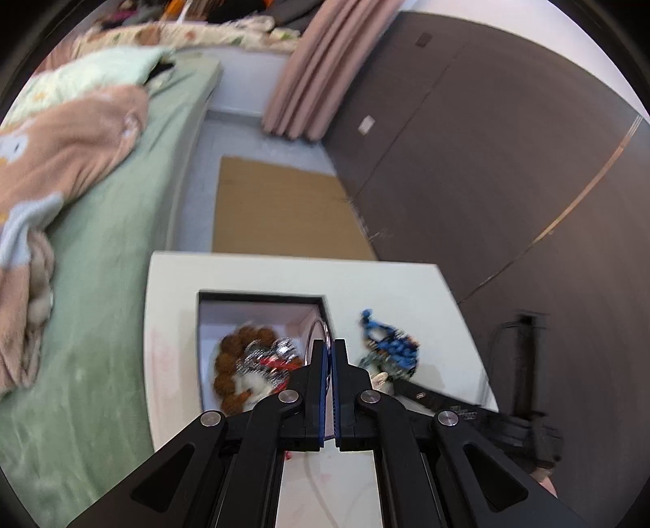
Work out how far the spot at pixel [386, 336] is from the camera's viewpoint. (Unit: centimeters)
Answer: 29.3 cm.
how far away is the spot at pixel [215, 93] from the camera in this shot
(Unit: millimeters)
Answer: 1086 mm.
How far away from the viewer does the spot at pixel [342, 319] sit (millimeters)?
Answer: 280 mm.
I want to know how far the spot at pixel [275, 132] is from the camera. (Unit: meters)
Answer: 1.340 m.
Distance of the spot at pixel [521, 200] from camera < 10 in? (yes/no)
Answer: No.
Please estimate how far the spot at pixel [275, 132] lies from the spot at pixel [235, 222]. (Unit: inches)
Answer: 33.4 in.
